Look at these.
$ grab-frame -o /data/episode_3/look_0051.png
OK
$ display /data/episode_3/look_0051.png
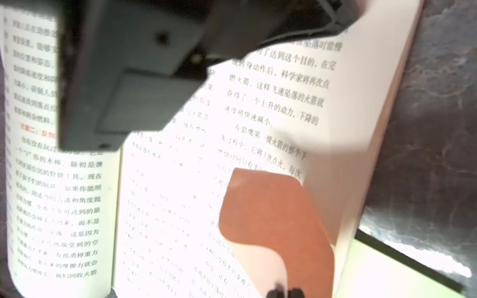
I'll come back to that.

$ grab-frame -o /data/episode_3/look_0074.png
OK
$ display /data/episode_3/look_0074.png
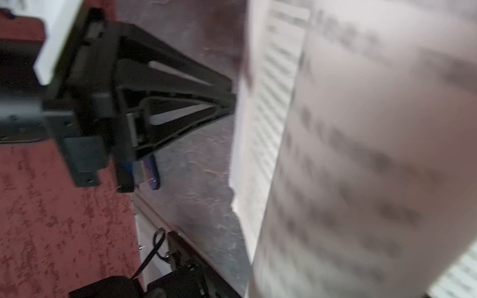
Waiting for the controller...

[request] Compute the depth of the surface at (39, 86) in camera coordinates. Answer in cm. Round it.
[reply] 18 cm
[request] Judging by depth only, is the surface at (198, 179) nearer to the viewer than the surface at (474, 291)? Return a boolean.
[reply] false
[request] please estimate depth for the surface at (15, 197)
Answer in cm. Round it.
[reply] 56 cm
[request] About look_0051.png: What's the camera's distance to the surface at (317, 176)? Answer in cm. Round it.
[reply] 15 cm
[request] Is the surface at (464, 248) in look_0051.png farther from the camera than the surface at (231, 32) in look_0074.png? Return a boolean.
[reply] false
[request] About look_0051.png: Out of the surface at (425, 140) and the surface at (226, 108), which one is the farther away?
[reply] the surface at (226, 108)
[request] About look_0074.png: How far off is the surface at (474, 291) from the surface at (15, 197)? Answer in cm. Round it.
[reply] 66 cm
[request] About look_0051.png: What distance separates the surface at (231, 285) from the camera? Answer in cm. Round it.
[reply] 19 cm
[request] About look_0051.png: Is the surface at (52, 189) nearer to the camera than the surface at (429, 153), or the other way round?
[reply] the surface at (429, 153)
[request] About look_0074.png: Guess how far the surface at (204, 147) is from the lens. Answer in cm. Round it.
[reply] 34 cm
